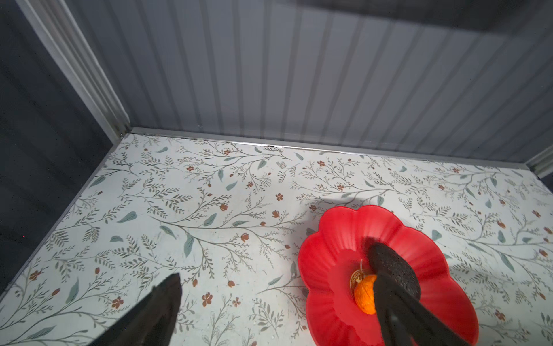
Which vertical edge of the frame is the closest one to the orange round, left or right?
right
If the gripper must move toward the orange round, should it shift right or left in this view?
right
